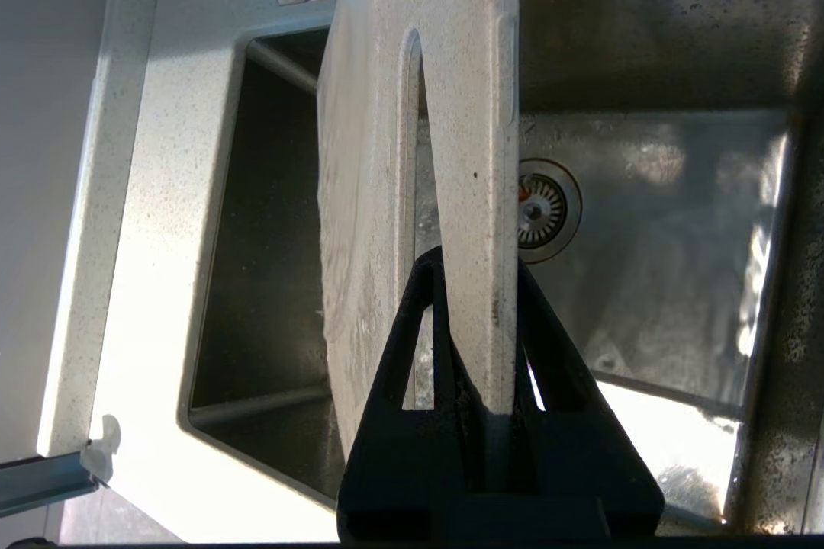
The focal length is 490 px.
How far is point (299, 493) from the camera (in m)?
0.400
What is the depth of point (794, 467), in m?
0.278
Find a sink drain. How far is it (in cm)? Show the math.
Pixel: (549, 199)
Endpoints: (549, 257), (550, 160)
Apparent size = √((550 − 549)² + (257 − 160)²) = 97 px
Physical size ≈ 10.6 cm
Depth = focal length × physical size ÷ apparent size = 490 × 10.6 ÷ 97 = 53.5 cm
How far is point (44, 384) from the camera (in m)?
0.558
